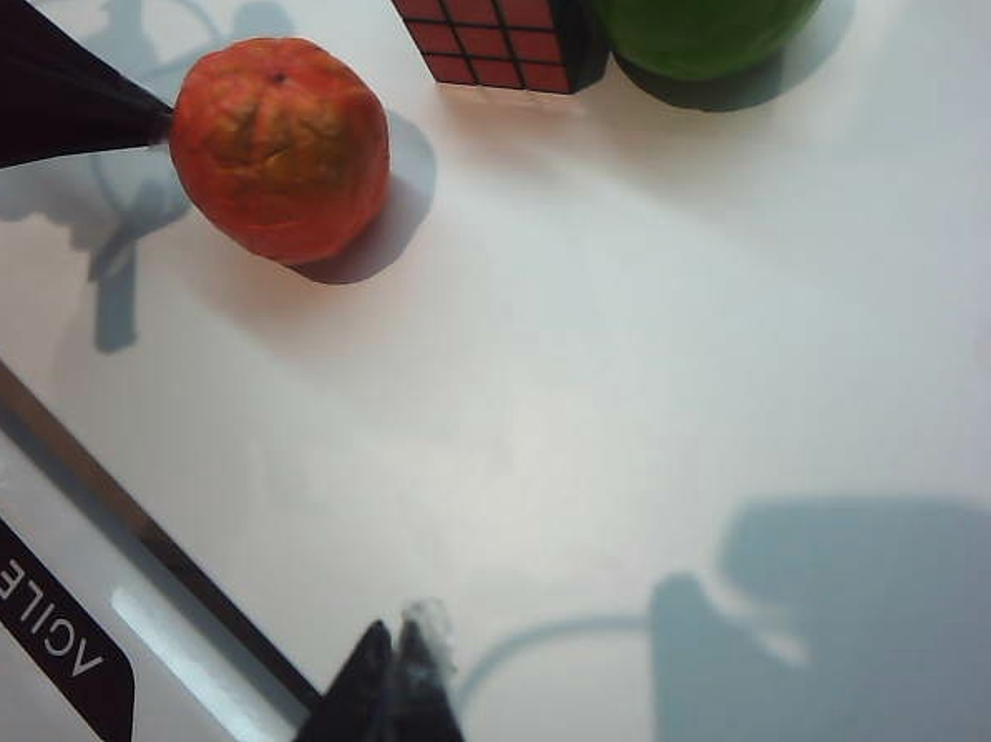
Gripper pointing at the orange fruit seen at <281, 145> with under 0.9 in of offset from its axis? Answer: Nope
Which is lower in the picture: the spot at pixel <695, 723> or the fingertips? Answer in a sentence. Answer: The spot at pixel <695, 723> is lower in the picture.
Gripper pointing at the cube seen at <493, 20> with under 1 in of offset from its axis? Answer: Nope
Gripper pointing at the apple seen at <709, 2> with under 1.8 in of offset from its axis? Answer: Nope
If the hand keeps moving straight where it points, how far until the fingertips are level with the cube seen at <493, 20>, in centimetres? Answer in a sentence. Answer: Ignoring sideways offset, the cube seen at <493, 20> is ahead of the fingertips along the gripper's axis by 20.7 cm.
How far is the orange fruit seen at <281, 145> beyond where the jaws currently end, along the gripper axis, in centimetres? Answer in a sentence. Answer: Projected onto the approach axis, the distance from the fingertips to the orange fruit seen at <281, 145> comes to 16.6 cm.
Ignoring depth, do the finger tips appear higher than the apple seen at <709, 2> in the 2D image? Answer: Nope.
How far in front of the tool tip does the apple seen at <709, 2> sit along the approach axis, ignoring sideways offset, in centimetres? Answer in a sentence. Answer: Depth-wise, along the approach, the apple seen at <709, 2> lies in front of the fingers by 17.2 cm.
